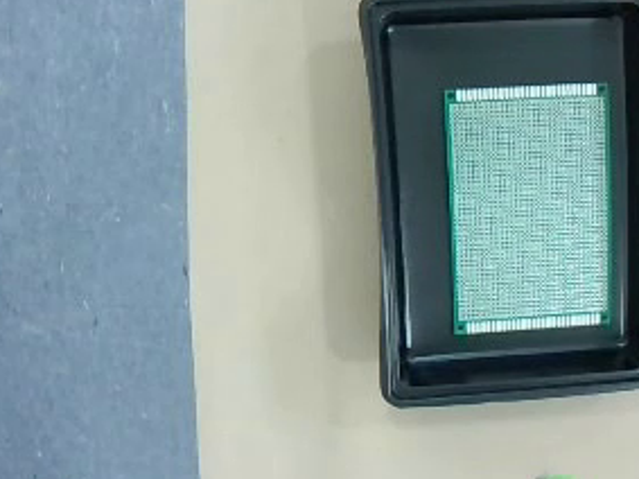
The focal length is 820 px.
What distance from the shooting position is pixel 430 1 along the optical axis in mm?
337

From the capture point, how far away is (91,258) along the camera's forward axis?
1319mm

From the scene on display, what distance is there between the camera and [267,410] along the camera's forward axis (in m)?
0.412

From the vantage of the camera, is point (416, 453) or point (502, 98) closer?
point (502, 98)

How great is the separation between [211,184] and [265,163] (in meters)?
0.028

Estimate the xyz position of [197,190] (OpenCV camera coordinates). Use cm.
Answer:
(-5.9, -2.4, 39.0)

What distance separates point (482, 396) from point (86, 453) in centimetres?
118.2

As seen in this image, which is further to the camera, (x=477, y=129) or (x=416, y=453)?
(x=416, y=453)

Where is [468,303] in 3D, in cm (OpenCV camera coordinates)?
(7.3, 3.1, 39.4)

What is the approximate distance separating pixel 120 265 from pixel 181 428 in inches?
11.96

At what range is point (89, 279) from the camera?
1327mm

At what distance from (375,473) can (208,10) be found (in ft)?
0.820

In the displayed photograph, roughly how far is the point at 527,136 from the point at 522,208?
35 millimetres

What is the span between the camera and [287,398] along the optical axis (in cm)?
41.0

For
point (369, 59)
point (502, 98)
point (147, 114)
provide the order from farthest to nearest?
point (147, 114)
point (502, 98)
point (369, 59)

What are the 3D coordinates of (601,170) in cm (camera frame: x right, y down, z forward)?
(13.7, -3.4, 37.7)

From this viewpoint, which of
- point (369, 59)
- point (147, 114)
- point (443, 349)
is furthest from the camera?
point (147, 114)

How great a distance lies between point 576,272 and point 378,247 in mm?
99

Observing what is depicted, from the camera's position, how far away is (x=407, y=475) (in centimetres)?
41.6

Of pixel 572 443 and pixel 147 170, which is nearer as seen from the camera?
pixel 572 443

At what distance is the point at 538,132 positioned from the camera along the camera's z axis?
14.78 inches

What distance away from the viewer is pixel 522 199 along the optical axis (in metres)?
0.383

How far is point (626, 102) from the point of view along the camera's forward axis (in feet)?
1.204
